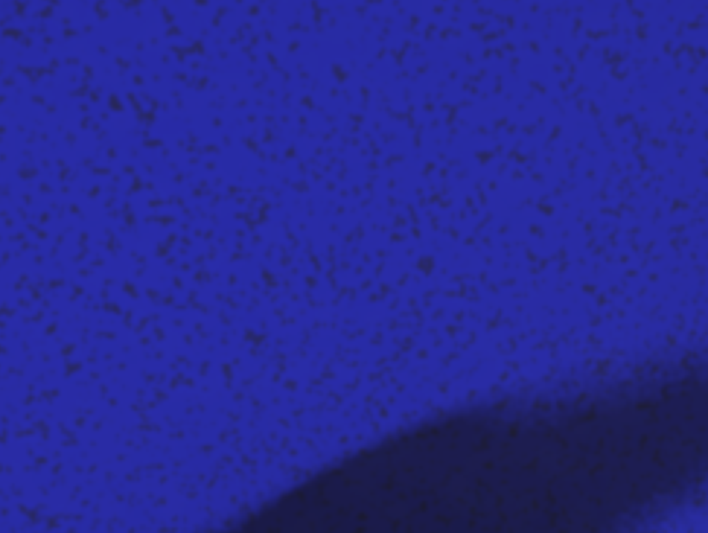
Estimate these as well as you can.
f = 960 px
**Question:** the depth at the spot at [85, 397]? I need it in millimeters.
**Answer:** 118 mm.

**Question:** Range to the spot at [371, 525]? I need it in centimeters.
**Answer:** 13.4 cm.

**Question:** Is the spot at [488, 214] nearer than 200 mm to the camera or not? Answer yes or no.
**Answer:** Yes.

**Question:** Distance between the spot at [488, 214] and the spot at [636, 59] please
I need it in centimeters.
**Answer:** 2.6 cm.

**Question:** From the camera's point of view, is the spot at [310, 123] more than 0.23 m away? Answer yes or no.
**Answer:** No.

